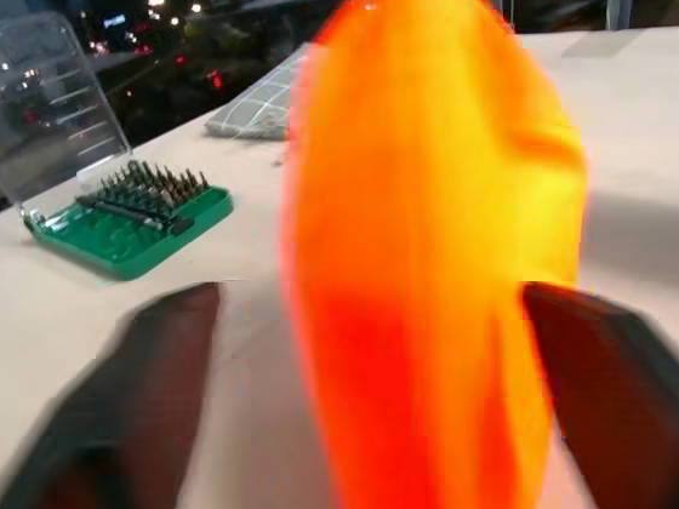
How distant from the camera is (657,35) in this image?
0.533m

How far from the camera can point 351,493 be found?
0.107 metres

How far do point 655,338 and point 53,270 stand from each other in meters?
0.407

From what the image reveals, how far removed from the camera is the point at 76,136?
0.402 m

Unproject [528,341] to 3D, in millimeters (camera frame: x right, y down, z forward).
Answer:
(41, 19, 105)

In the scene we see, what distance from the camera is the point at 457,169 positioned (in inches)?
4.06

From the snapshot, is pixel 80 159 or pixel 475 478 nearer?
pixel 475 478

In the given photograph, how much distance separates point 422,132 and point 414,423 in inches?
2.36

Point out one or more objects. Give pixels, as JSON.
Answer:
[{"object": "pouch", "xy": [426, 274]}]

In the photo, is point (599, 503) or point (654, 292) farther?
point (654, 292)

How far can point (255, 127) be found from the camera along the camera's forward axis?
52.5cm

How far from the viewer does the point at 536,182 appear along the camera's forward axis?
12.5 cm

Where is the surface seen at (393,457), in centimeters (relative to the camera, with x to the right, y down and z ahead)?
(1.1, 4.3, 10.0)

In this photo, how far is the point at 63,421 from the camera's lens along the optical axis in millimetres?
61

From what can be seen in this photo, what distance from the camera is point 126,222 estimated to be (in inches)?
14.82

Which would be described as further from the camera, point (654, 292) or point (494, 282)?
point (654, 292)

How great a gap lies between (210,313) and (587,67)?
20.81 inches

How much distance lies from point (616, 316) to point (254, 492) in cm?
14.2
